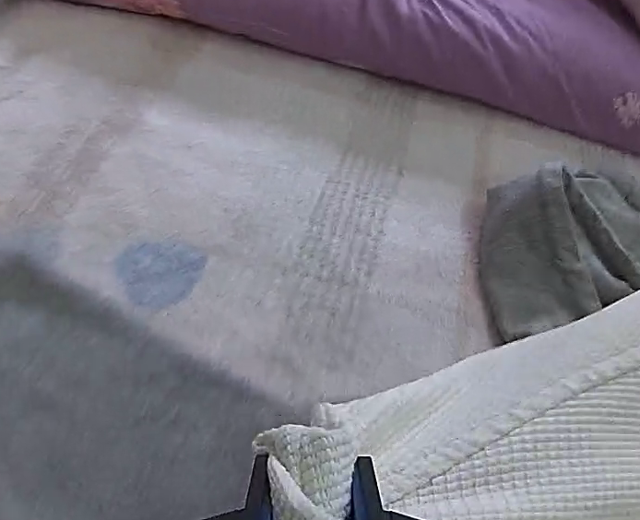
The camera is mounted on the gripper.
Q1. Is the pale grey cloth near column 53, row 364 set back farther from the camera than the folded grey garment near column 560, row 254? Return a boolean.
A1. False

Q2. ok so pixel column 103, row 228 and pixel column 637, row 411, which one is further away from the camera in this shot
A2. pixel column 103, row 228

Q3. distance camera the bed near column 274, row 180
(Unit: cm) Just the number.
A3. 42.4

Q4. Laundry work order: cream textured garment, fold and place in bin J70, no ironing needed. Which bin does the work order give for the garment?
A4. Bin J70

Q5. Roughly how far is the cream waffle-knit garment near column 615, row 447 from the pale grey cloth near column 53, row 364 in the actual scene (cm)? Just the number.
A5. 29.7

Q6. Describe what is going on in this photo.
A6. A gripper at the bottom edge is pinching a corner of a cream, textured cloth. The cloth lies over a pale, patterned blanket or sheet, with a crumpled grey cloth on the right. Purple bedding runs across the top, and a shadow falls over the lower left.

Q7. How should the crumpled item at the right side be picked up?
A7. Pinch a raised fold of it and lift gently, taking care not to catch the cloth lying beneath or next to it.

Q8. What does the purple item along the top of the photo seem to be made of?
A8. Smooth woven fabric

